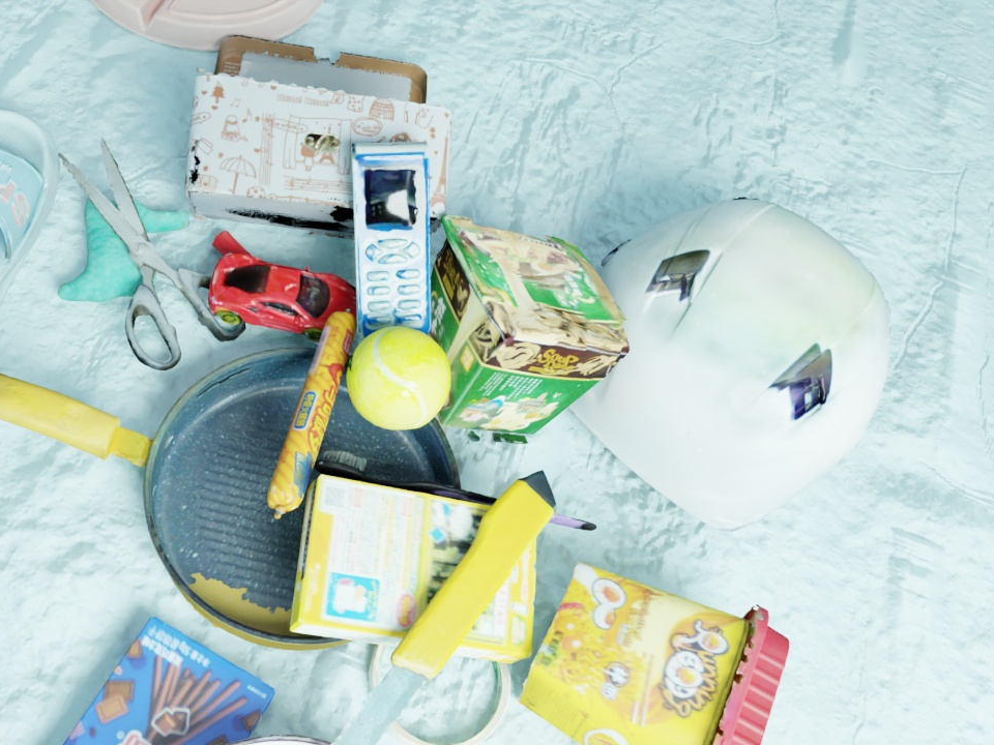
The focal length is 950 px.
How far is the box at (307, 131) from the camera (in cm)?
71.9
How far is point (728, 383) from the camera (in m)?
0.600
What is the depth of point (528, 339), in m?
0.584
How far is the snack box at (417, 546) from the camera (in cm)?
55.6
